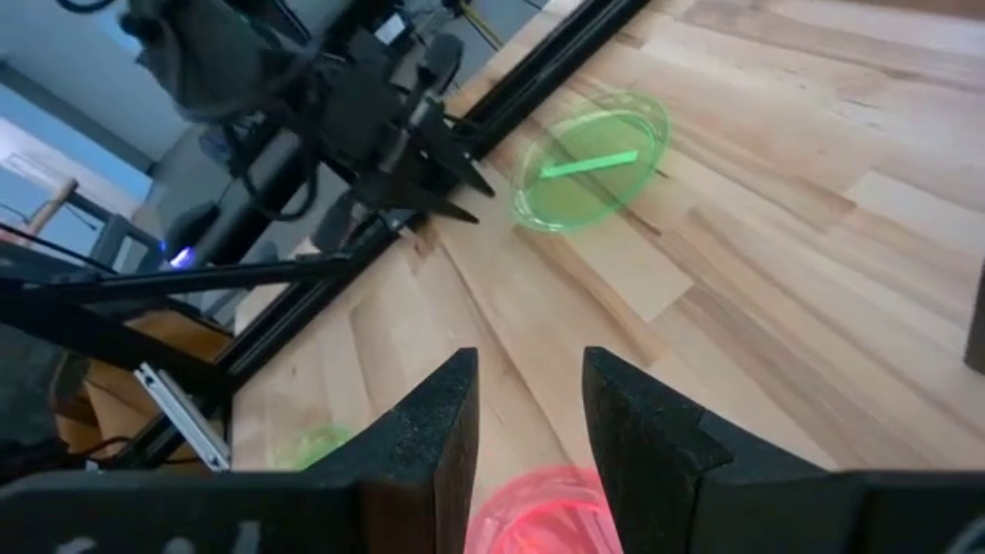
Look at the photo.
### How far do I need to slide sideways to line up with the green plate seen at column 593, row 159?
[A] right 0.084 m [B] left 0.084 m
A

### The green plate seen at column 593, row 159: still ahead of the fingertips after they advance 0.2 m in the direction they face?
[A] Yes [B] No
A

